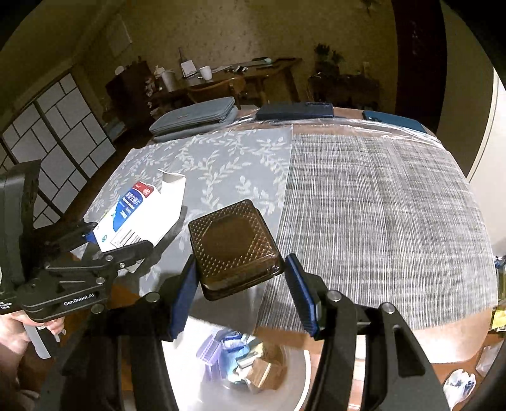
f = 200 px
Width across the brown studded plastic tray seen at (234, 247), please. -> 46 millimeters.
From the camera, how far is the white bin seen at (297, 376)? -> 108 millimeters.
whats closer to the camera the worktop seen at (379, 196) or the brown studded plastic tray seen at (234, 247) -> The brown studded plastic tray.
